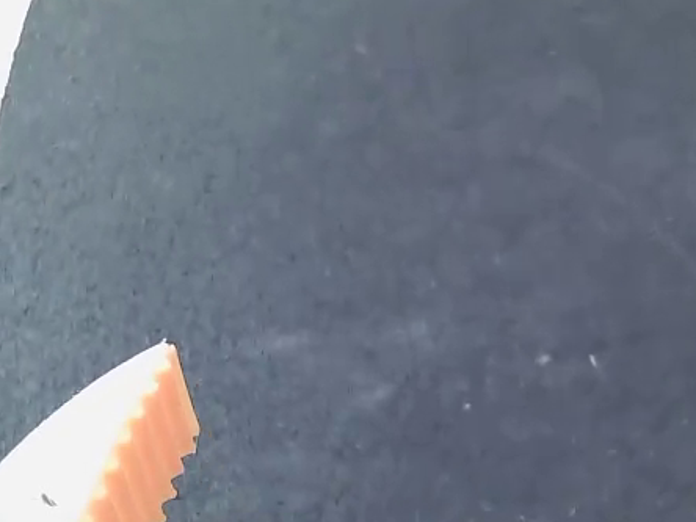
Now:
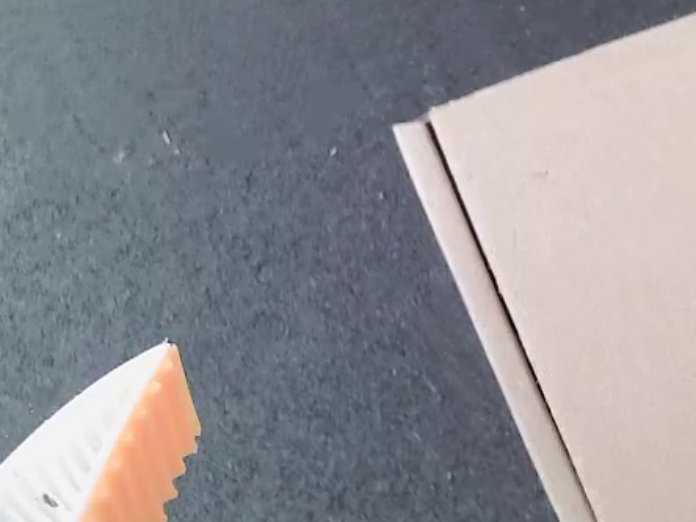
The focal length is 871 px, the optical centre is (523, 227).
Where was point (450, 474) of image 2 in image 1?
out of view
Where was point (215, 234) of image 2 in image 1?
[625, 454]
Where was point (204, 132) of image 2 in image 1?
[627, 368]
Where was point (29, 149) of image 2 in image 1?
[440, 315]
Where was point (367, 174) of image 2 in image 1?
out of view
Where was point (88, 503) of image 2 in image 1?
on the gripper
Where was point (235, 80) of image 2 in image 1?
[659, 334]
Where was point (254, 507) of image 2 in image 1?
out of view
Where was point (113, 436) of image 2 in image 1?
on the gripper
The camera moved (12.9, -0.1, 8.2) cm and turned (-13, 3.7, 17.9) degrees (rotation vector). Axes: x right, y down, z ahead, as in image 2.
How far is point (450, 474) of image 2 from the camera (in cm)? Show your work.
In image 1: out of view, so can't triangulate
Depth by eye ≈ 23.2 cm
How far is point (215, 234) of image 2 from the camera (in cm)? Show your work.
In image 1: (625, 454)
Lens distortion: too large to triangulate
Depth by eye ≈ 25.8 cm
